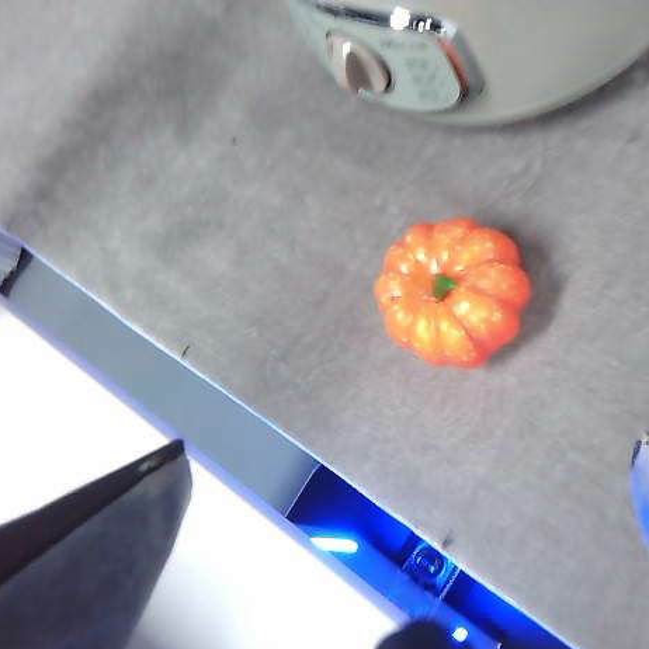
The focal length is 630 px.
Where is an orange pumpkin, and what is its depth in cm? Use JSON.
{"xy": [453, 284], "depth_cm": 32.7}
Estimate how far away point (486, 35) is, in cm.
30.0
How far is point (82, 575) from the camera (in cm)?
9.3
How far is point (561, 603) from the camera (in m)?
0.318
